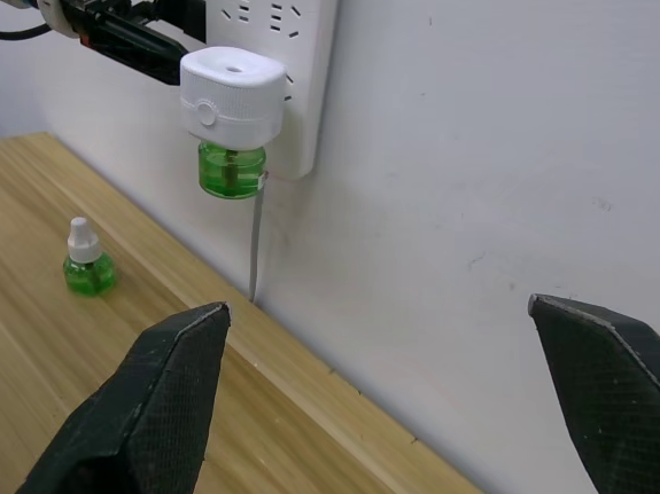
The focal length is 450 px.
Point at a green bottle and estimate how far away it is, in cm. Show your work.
Position in the image: (90, 276)
Edge pixels: (89, 225), (89, 296)
Apparent span = 296 − 225 = 71 px
True span ≈ 7.3 cm
Depth = focal length × true span / apparent span = 450 × 7.3 / 71 = 46.3 cm
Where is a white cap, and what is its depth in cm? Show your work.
Position in the image: (83, 242)
Edge pixels: (80, 217), (87, 263)
Apparent span = √((87 − 80)² + (263 − 217)²) = 47 px
True span ≈ 4.6 cm
Depth = focal length × true span / apparent span = 450 × 4.6 / 47 = 44.0 cm
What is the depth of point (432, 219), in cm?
31.1
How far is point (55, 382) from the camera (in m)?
0.382
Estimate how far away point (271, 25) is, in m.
0.266
